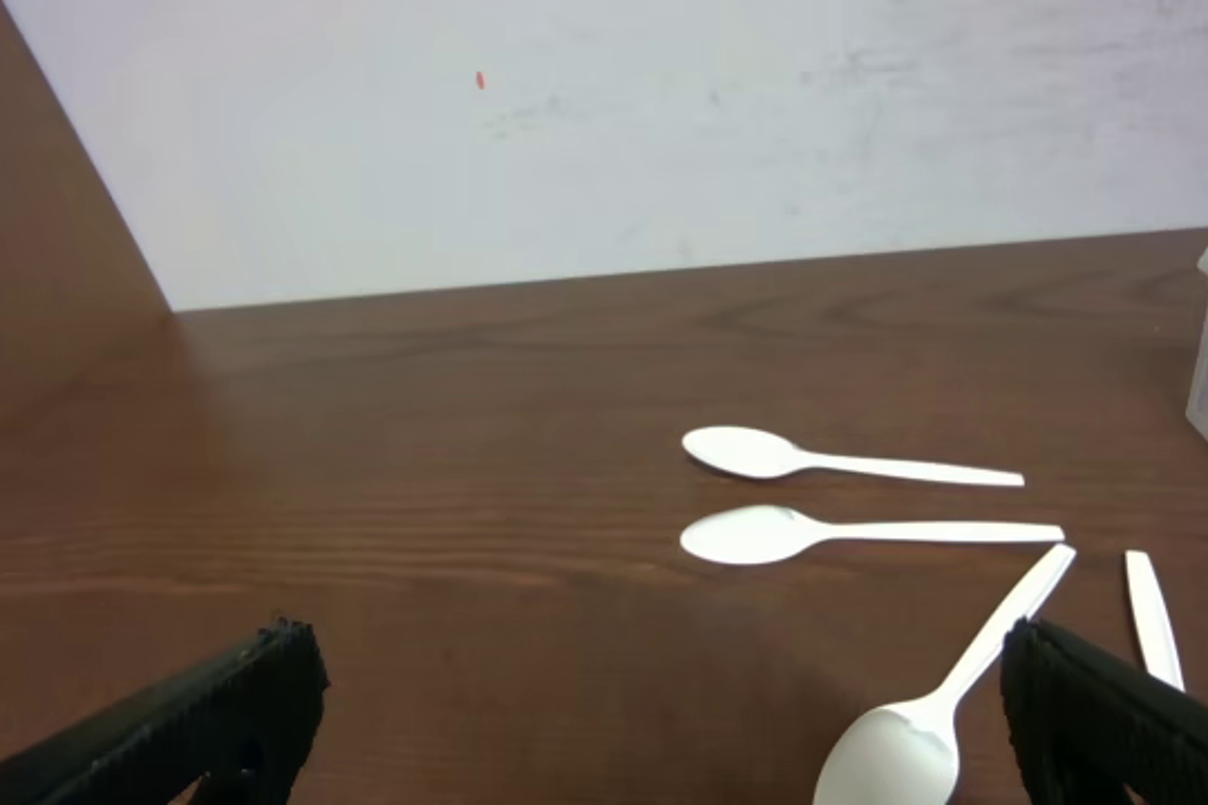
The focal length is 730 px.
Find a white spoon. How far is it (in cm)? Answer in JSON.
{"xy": [755, 535], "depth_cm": 34.2}
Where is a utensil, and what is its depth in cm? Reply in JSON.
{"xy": [889, 768], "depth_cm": 24.0}
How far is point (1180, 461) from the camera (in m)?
0.348
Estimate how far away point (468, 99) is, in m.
0.540
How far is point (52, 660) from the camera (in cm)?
33.1
